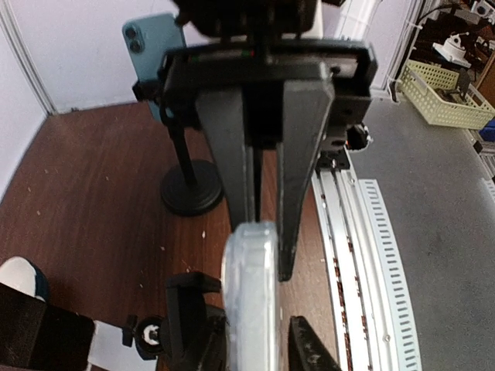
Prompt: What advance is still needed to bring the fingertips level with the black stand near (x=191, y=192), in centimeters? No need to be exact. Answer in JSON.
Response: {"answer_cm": 32}

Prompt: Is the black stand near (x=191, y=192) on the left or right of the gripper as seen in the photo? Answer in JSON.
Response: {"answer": "left"}

